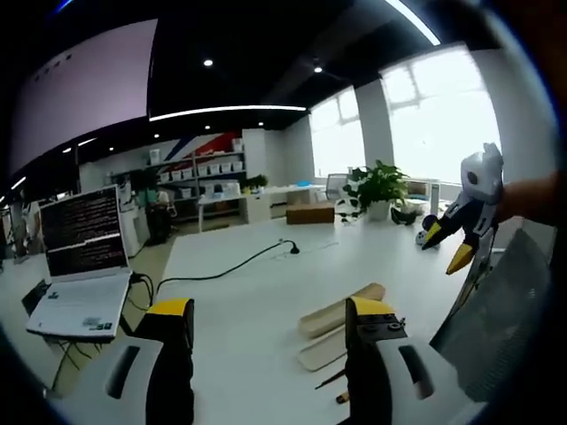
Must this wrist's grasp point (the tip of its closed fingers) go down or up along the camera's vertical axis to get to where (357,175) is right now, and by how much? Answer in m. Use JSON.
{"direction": "up", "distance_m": 0.305}

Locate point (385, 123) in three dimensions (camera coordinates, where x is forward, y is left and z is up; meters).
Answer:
(2.535, -1.844, 1.559)

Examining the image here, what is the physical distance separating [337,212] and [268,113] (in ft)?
18.025

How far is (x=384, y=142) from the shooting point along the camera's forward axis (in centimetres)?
267.3

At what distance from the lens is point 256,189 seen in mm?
3534

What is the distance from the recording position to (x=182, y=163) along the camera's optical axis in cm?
540.6

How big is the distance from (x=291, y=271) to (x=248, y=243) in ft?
1.164

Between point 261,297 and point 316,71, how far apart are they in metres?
3.767

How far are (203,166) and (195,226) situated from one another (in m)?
2.033

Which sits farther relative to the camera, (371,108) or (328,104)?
(328,104)

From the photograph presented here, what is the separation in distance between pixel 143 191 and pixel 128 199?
613 mm

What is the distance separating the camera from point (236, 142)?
5.821 meters

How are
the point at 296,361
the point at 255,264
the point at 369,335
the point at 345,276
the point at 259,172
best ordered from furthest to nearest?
the point at 259,172, the point at 255,264, the point at 345,276, the point at 296,361, the point at 369,335

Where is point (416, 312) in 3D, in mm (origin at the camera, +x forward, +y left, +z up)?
(309, -332, -232)

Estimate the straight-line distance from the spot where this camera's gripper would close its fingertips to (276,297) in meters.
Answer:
0.399

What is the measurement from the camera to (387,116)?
244.8 cm

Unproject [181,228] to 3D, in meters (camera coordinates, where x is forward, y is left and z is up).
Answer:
(4.633, 2.636, -0.384)

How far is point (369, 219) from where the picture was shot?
112.3cm

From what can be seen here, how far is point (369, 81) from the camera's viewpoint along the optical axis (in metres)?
2.582

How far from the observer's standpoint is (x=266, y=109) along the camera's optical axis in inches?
203.92

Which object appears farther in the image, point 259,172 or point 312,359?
point 259,172

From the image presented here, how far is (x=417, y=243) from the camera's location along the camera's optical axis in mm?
663

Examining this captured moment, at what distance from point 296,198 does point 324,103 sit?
2.636 metres

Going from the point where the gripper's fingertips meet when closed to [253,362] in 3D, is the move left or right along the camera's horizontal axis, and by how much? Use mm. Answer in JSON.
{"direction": "left", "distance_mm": 42}

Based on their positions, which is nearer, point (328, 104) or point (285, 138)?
point (328, 104)

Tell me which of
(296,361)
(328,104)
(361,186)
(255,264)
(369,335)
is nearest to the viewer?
(369,335)

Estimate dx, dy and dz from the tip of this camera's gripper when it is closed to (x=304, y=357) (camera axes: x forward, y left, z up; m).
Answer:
(0.150, -0.052, -0.216)
